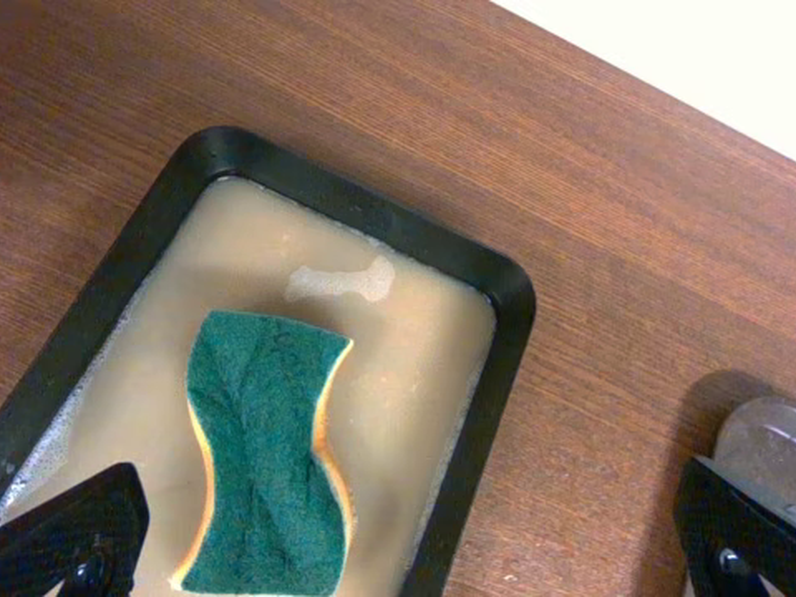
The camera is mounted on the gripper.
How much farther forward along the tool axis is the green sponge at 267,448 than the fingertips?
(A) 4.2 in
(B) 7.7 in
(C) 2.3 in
(A) 4.2 in
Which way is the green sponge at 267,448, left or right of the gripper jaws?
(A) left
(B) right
(A) left
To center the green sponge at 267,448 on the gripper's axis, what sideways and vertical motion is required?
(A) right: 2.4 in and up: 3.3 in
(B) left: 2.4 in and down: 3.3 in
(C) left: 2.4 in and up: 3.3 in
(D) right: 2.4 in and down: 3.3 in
(B) left: 2.4 in and down: 3.3 in
